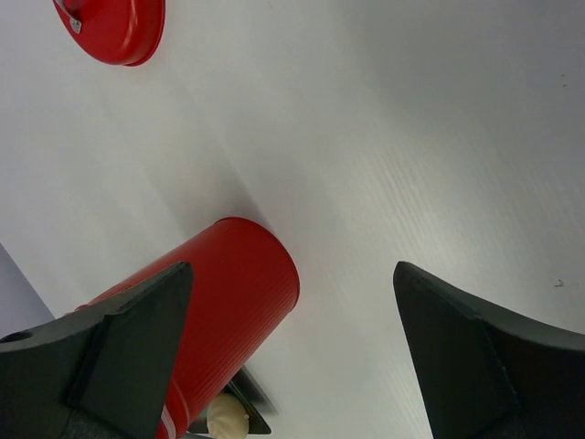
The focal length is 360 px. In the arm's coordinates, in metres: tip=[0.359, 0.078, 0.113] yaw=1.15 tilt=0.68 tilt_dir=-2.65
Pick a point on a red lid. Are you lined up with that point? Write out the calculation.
Red lid: pixel (119, 32)
Spot straight below the gripper: (380, 190)
Gap right in the image ≈ -0.193 m
Gap up in the image ≈ 0.091 m
Image right, in the arm's axes = (cos(yaw), sin(yaw)) = (cos(1.15), sin(1.15)) = (0.408, 0.913)
Image up, in the arm's axes = (-sin(yaw), cos(yaw)) = (-0.913, 0.408)
Move = gap right × image right + gap up × image up = -0.193 × (0.408, 0.913) + 0.091 × (-0.913, 0.408) = (-0.162, -0.139) m
Target = tip + move = (0.359, 0.078) + (-0.162, -0.139) = (0.197, -0.061) m
Distance to move = √((-0.162)² + (-0.139)²) = 0.213 m
Lined up (within 0.02 m)? 0.213 ≥ 0.02, so no
